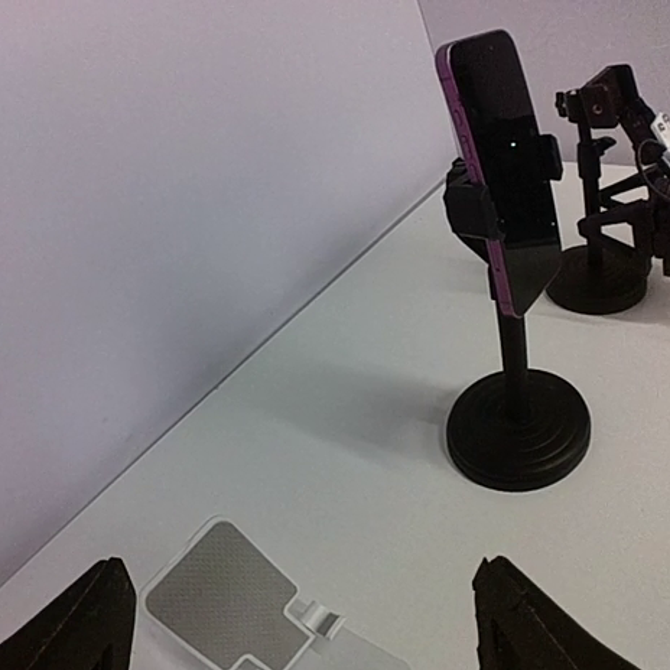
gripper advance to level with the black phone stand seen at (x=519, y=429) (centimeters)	21
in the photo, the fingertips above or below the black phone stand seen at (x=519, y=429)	below
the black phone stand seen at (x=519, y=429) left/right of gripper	right
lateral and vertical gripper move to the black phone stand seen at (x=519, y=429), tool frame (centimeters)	right 16; down 11
